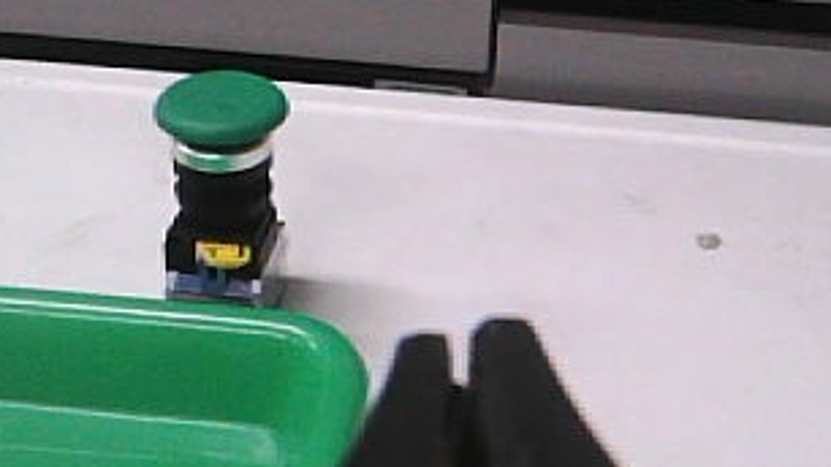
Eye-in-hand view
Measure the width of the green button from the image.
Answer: 3.7 cm
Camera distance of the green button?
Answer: 38.1 cm
